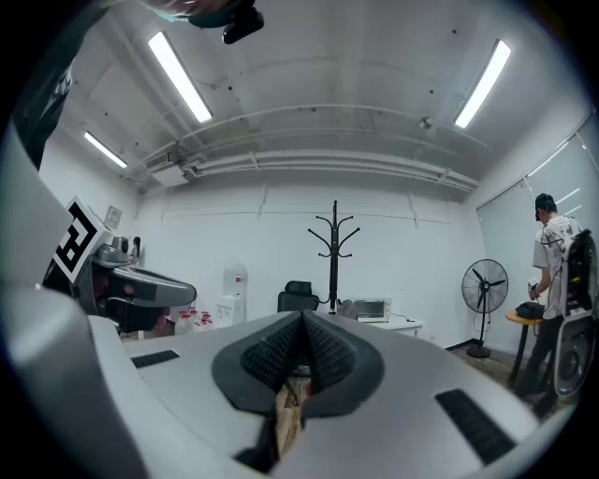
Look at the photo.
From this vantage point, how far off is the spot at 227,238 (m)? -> Around 2.268 m
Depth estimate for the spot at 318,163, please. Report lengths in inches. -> Around 75.9 in
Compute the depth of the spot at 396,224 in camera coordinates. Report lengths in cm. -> Around 196.7 cm
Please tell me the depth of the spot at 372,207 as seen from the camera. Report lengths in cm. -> Around 210.4 cm
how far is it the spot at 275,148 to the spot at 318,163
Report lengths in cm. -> Around 101.5 cm
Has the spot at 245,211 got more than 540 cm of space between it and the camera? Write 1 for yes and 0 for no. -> 0
